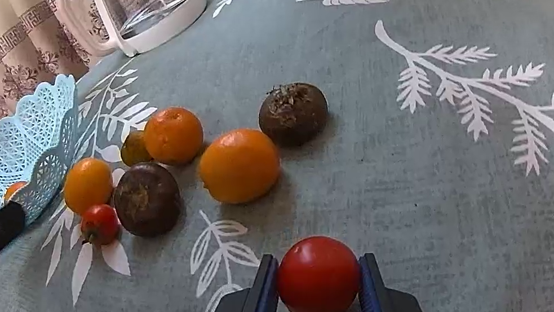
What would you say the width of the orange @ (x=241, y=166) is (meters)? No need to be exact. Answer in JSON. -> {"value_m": 0.04}
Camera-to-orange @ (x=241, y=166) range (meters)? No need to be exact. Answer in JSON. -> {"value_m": 0.16}
